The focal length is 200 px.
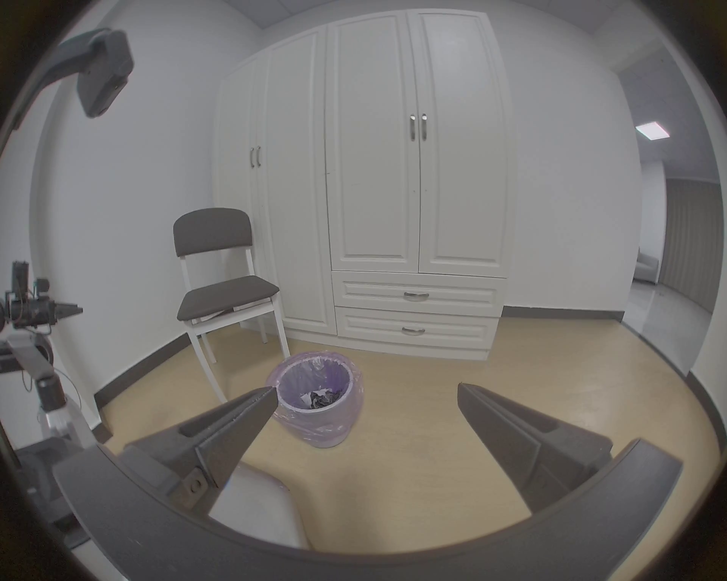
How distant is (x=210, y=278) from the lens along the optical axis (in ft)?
4.010

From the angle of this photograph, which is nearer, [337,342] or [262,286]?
[262,286]

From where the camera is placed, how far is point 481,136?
0.563 m

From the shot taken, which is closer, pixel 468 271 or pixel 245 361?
pixel 468 271

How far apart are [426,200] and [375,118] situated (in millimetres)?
409

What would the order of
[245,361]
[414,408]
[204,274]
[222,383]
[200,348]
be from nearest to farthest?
[200,348] → [414,408] → [222,383] → [245,361] → [204,274]

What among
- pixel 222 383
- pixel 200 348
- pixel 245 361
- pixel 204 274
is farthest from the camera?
pixel 204 274

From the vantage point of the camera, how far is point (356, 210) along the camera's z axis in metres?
0.801

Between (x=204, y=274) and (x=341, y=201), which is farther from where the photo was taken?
(x=204, y=274)

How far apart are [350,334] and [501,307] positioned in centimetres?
74.6

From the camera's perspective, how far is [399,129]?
0.638 meters

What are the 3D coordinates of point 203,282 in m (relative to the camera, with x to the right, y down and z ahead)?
(-1.134, -0.060, 1.161)

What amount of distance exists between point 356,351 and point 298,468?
0.648 m

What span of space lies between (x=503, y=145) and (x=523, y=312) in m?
1.217

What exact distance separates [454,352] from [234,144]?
5.383ft

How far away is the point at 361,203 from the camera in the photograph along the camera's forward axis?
0.785m

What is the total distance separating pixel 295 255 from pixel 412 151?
2.332 feet

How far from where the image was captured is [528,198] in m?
0.988

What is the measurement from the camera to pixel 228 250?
107.1cm

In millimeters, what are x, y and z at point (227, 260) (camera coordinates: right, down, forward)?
(-865, -195, 1102)

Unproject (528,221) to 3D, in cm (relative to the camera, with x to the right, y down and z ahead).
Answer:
(112.1, -47.4, 104.1)

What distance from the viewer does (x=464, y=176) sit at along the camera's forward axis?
2.107ft

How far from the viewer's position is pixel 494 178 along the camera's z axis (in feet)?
1.998
